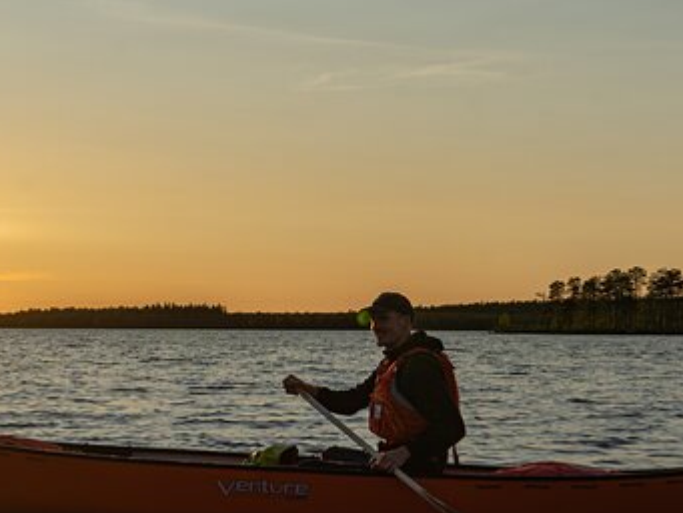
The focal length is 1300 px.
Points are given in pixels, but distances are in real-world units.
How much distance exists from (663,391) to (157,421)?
20139 mm

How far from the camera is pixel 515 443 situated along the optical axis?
76.4ft

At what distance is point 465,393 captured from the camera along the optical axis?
40268mm

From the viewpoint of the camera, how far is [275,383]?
151 feet

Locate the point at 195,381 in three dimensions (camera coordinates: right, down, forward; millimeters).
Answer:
(-5152, 4419, 45334)

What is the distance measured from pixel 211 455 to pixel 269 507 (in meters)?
1.97

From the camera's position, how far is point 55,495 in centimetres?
1291

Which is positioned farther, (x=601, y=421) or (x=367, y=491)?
(x=601, y=421)

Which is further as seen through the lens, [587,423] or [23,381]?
[23,381]

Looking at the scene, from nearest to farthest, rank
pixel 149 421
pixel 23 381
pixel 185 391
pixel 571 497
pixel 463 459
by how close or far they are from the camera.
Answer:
1. pixel 571 497
2. pixel 463 459
3. pixel 149 421
4. pixel 185 391
5. pixel 23 381

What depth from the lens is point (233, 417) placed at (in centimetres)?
2803

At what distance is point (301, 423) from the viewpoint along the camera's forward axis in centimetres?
2676

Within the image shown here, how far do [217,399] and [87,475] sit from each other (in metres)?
22.0

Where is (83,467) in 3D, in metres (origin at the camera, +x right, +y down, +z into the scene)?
(-2.57, 2.11, 12.69)

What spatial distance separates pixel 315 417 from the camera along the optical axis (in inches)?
1113

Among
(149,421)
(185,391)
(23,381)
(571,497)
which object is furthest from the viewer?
(23,381)

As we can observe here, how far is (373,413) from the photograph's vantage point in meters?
12.3

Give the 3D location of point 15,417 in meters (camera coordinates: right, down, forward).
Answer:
(-7.19, 3.56, 28.02)

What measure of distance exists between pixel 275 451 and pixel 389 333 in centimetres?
179

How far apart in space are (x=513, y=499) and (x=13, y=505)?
5.11m

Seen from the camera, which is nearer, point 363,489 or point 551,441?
point 363,489

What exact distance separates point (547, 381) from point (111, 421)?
2455 cm

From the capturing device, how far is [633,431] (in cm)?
2582
